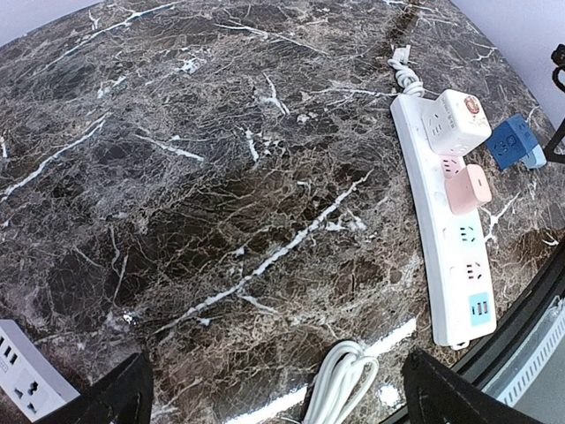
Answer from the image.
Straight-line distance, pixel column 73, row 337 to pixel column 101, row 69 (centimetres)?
32.4 cm.

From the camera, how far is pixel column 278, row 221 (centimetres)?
29.3 cm.

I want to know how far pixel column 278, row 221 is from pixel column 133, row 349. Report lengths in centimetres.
18.3 cm.

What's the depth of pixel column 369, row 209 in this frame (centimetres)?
31.2 cm.

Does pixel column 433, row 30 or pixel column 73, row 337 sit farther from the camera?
Pixel column 433, row 30.

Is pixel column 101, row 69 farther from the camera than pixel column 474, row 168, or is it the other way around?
Pixel column 101, row 69.

